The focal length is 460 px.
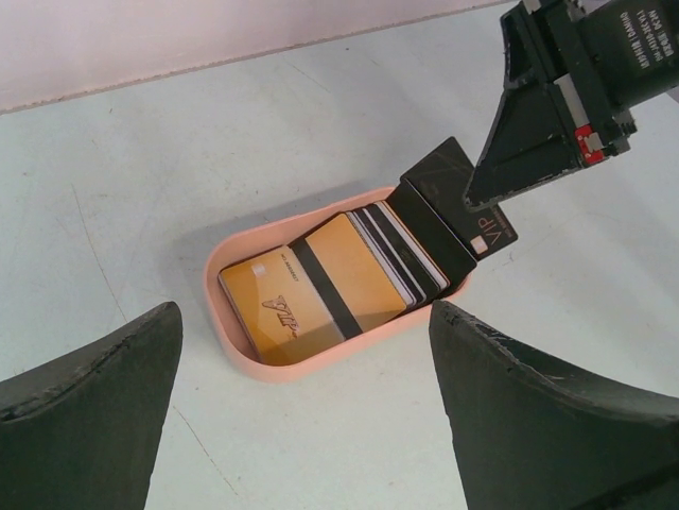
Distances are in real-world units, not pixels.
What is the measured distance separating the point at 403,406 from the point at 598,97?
0.219 m

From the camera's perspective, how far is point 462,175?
32.7 cm

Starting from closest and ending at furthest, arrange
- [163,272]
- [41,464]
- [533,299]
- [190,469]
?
[41,464], [190,469], [163,272], [533,299]

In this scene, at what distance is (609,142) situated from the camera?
24.3 cm

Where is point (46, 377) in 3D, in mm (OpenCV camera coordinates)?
(-56, 23, 82)

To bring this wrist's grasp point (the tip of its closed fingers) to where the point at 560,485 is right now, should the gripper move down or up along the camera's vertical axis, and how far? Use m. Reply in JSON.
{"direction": "down", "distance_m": 0.018}

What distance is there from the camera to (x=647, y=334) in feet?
1.293

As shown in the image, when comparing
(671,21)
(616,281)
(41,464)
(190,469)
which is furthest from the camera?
(616,281)

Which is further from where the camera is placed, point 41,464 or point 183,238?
point 183,238

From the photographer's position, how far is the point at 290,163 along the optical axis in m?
0.406

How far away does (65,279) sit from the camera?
0.309 m

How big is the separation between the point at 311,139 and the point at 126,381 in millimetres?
353

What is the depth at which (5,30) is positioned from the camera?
320 mm

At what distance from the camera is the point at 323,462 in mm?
288

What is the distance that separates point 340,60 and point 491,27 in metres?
0.228

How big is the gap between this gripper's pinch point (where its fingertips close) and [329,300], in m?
0.176

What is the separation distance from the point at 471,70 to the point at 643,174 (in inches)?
8.42

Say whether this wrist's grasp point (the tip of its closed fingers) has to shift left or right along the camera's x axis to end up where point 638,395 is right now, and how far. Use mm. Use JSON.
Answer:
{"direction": "right", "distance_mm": 59}

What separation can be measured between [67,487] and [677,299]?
0.488m

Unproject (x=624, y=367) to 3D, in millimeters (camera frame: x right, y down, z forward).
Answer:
(224, 88, 372)

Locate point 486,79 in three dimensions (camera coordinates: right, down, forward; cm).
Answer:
(16.6, -20.0, 52.9)

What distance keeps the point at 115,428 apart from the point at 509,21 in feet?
0.920

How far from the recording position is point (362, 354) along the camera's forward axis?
1.082ft

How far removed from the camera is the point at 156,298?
31.8 cm

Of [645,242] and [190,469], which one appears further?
[645,242]

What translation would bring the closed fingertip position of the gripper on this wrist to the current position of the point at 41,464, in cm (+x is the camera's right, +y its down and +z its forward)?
(-3.6, 1.5, -8.0)

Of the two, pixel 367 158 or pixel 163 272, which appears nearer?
pixel 163 272
